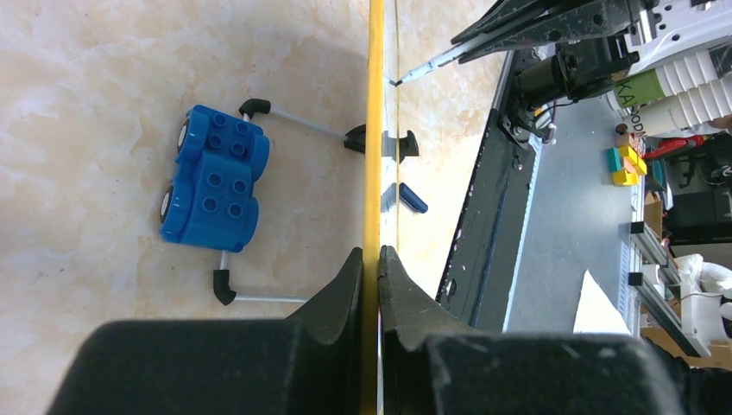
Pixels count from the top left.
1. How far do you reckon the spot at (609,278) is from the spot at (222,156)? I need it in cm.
74.1 cm
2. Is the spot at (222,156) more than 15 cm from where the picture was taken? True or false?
True
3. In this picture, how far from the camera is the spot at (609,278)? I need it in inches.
27.9 in
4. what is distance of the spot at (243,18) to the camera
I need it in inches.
11.9 in
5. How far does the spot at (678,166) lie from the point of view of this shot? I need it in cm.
400.1 cm
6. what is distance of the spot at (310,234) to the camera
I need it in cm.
31.5 cm
